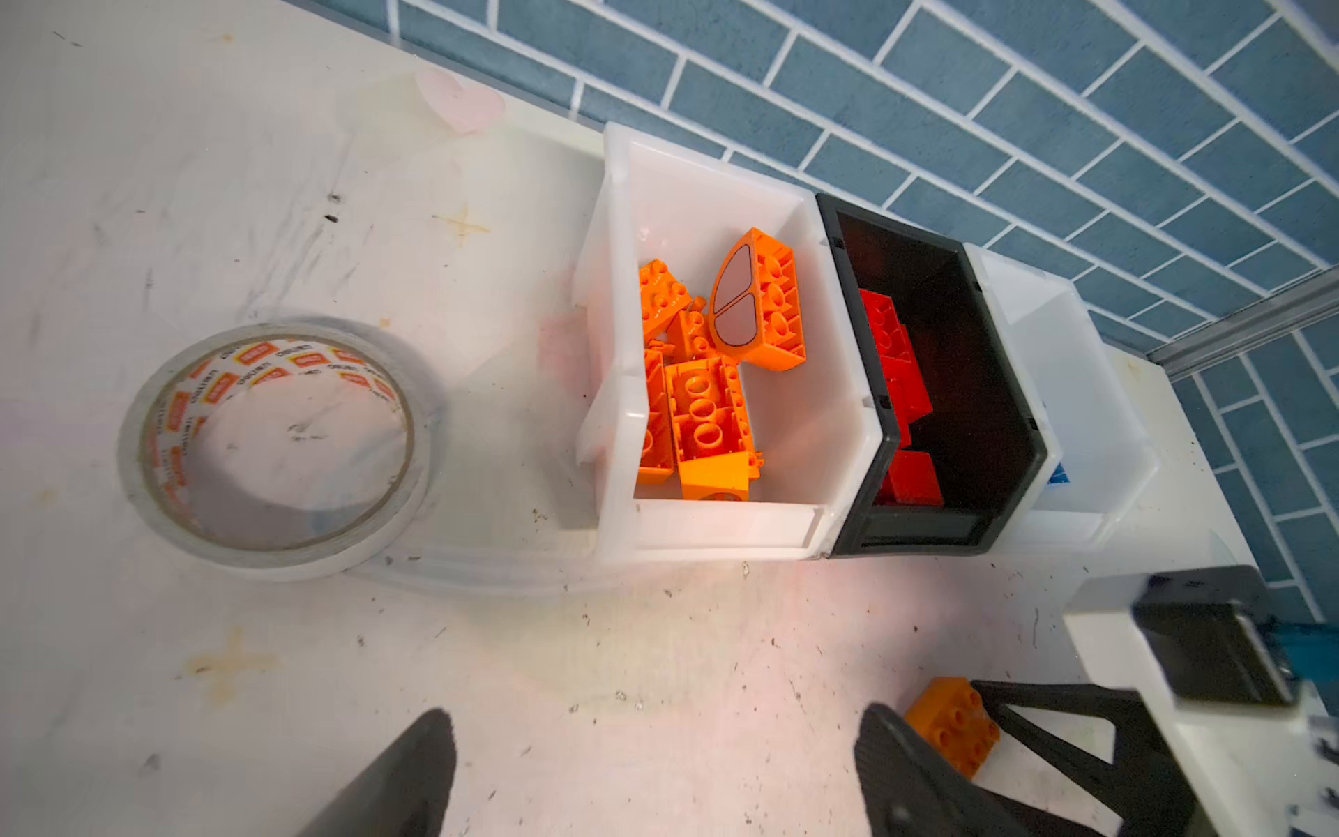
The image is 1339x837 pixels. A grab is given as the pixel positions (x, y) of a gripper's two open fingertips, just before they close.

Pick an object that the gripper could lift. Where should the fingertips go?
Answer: [[124, 546], [234, 492]]

